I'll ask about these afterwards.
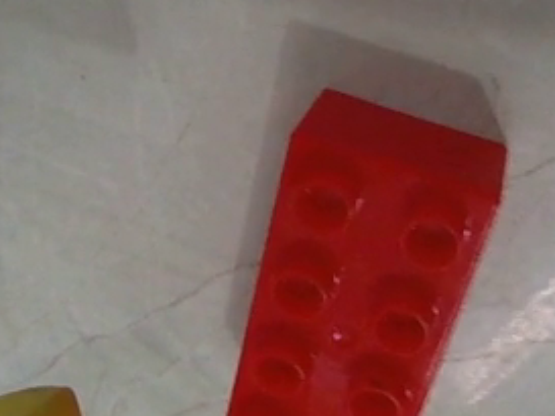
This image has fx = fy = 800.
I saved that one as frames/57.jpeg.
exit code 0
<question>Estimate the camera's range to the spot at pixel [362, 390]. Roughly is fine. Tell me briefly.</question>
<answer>Looks like 13 cm.</answer>
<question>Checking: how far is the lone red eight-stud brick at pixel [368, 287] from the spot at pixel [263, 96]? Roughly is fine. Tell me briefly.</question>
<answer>About 4 cm apart.</answer>
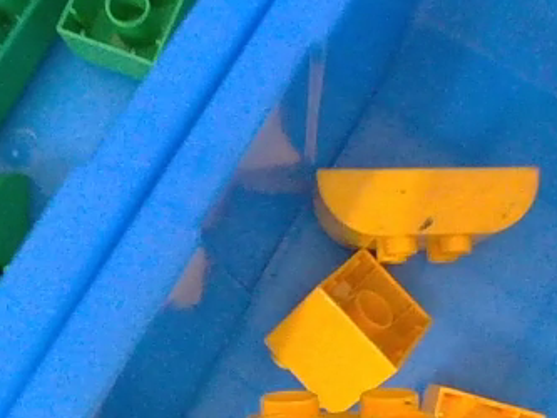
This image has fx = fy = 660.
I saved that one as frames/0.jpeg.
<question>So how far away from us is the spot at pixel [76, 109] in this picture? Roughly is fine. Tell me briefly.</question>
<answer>Roughly 22 cm.</answer>
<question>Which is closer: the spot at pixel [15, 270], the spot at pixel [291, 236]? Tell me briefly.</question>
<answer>Closer: the spot at pixel [15, 270]</answer>
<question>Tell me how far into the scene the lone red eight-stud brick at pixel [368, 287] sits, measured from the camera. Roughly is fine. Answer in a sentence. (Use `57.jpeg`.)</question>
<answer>The depth is 12 cm.</answer>
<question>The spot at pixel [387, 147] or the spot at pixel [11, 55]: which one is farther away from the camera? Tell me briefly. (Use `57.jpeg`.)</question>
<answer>the spot at pixel [11, 55]</answer>
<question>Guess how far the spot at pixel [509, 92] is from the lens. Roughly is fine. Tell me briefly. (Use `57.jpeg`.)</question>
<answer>12 cm, roughly.</answer>
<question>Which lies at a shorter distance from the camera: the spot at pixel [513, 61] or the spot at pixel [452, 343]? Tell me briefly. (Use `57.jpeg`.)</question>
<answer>Should be the spot at pixel [513, 61].</answer>
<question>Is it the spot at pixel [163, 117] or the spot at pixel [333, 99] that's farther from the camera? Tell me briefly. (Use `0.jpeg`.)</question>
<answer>Probably the spot at pixel [333, 99].</answer>
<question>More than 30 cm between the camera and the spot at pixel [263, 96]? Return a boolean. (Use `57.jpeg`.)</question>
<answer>false</answer>
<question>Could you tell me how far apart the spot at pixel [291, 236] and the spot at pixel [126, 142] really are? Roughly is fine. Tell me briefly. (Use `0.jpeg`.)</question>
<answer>~11 cm</answer>
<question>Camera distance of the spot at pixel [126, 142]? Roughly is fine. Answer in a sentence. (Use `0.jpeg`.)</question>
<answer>It's about 11 cm away.</answer>
